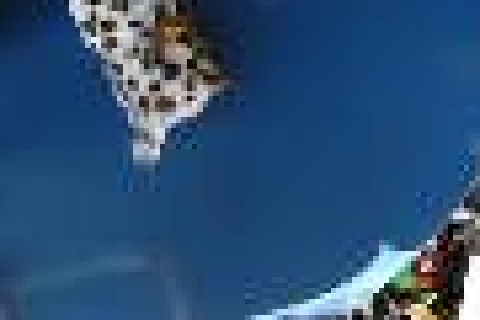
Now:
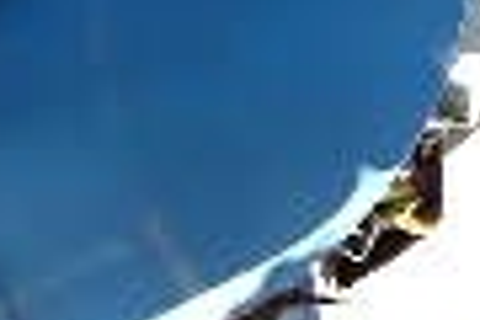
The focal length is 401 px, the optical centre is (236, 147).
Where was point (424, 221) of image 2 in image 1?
[438, 318]
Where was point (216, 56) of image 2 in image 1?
[259, 104]
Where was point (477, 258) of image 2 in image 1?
out of view
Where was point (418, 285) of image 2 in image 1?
out of view
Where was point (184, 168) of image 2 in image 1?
[207, 204]
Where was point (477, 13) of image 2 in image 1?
out of view
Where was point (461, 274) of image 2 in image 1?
out of view
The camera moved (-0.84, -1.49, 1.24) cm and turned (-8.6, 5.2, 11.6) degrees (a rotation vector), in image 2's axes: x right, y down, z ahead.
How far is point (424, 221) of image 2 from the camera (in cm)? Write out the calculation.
Same point in image 1: (438, 318)
Lens distortion: too large to triangulate
Depth by eye ≈ 131.1 cm
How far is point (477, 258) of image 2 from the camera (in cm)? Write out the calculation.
Same point in image 1: out of view, so can't triangulate
Depth by eye ≈ 228.0 cm
